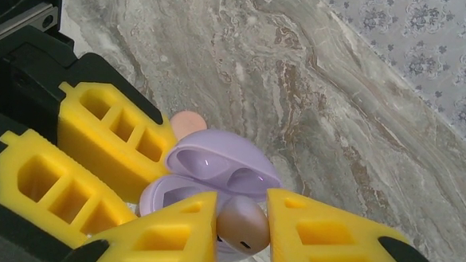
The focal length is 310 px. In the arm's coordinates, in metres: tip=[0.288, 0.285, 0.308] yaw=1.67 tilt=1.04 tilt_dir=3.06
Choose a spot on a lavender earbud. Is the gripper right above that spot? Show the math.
Lavender earbud: pixel (244, 228)
Where the gripper would land: (242, 204)
Error right in the image ≈ -0.001 m
Error up in the image ≈ -0.007 m
Image right, in the arm's axes = (cos(yaw), sin(yaw)) = (cos(1.67), sin(1.67)) = (-0.099, 0.995)
Image up, in the arm's axes = (-sin(yaw), cos(yaw)) = (-0.995, -0.099)
Move = error right × image right + error up × image up = -0.001 × (-0.099, 0.995) + (-0.007) × (-0.995, -0.099) = (0.007, 0.000) m
Target = tip + move = (0.288, 0.285) + (0.007, 0.000) = (0.295, 0.285) m
Distance to move = √(0.007² + 0.000²) = 0.007 m
Lined up (within 0.02 m)? 0.007 < 0.02, so yes
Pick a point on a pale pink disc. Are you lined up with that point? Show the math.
Pale pink disc: pixel (189, 123)
Where the gripper would land: (242, 204)
Error right in the image ≈ 0.009 m (measured in the arm's xy plane; from this camera angle, the point appears left of the landing spot)
Error up in the image ≈ 0.153 m
Image right, in the arm's axes = (cos(yaw), sin(yaw)) = (cos(1.67), sin(1.67)) = (-0.099, 0.995)
Image up, in the arm's axes = (-sin(yaw), cos(yaw)) = (-0.995, -0.099)
Move = error right × image right + error up × image up = 0.009 × (-0.099, 0.995) + 0.153 × (-0.995, -0.099) = (-0.153, -0.006) m
Target = tip + move = (0.288, 0.285) + (-0.153, -0.006) = (0.135, 0.279) m
Distance to move = √((-0.153)² + (-0.006)²) = 0.153 m
Lined up (within 0.02 m)? 0.153 ≥ 0.02, so no
